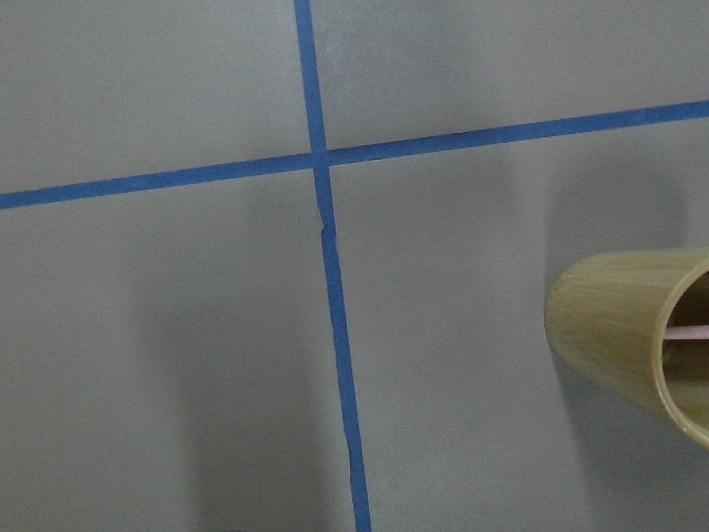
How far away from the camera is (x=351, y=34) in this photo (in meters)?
0.324

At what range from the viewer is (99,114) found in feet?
1.094

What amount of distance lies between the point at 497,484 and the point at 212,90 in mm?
312

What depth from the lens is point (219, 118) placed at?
330 millimetres

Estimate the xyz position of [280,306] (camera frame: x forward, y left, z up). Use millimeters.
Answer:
(331, 49, -27)

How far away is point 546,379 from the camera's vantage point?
0.324 metres

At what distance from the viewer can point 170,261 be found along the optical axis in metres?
0.334

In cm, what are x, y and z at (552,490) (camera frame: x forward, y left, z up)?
(32.6, -12.5, -14.4)

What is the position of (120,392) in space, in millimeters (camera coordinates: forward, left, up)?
(338, 156, -85)

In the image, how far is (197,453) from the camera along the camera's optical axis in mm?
337

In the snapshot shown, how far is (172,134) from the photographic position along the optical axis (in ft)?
1.087

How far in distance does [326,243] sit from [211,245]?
0.075 metres

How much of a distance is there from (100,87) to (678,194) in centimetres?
37.4

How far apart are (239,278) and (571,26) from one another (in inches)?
10.31

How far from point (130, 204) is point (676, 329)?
12.68 inches

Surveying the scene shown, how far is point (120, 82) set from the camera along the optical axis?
0.332 metres

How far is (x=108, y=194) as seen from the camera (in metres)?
0.335

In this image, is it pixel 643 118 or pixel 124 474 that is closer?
pixel 643 118

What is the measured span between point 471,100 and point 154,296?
239mm
